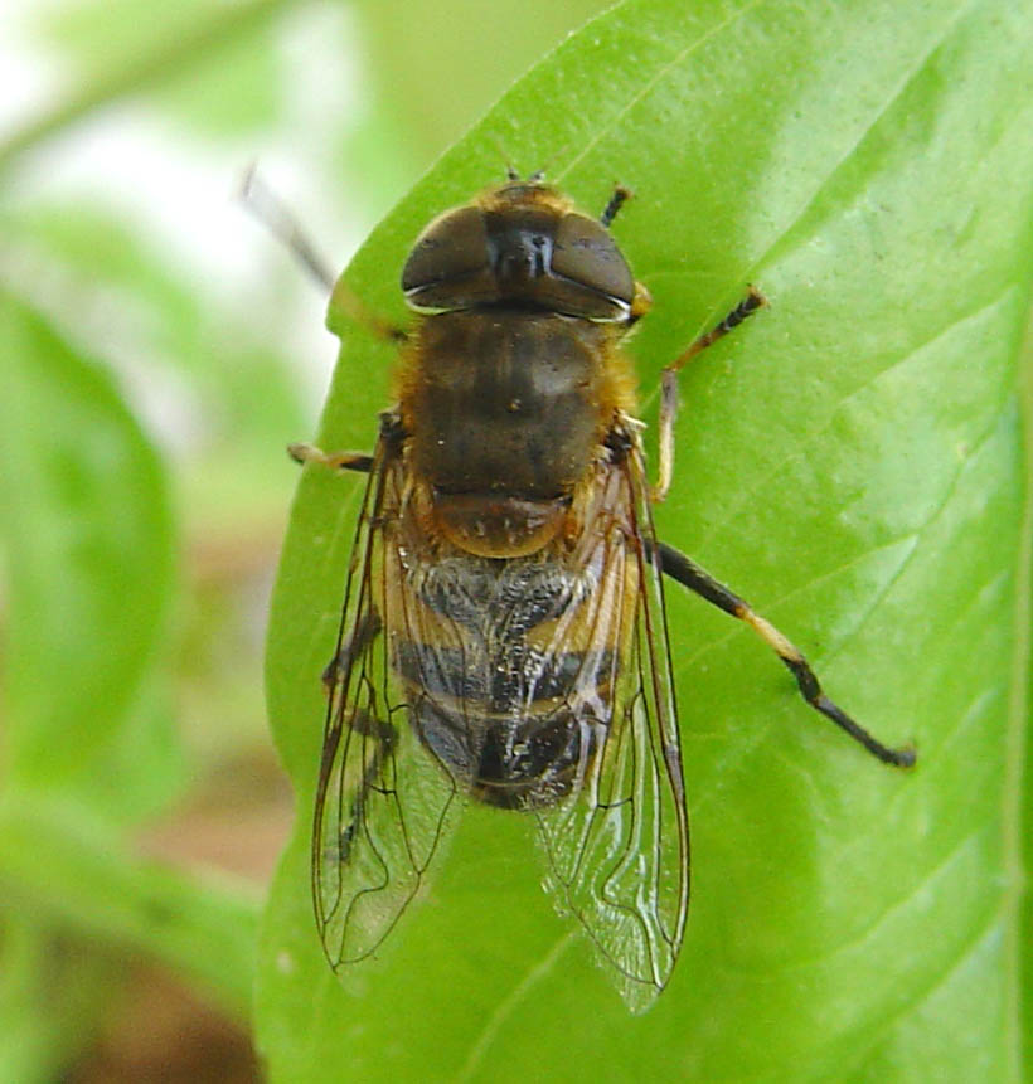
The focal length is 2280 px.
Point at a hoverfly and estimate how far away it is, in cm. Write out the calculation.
Location: (520, 592)
Edge pixels: (520, 183), (627, 1001)
Size in the image = sqrt((627 - 520)^2 + (1001 - 183)^2) = 825 px
Real size ≈ 1.6 cm
Distance = focal length * real size / size in the image = 2280 * 1.6 / 825 = 4.4 cm
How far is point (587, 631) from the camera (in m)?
0.045
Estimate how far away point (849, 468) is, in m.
0.039
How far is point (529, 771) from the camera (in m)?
0.044
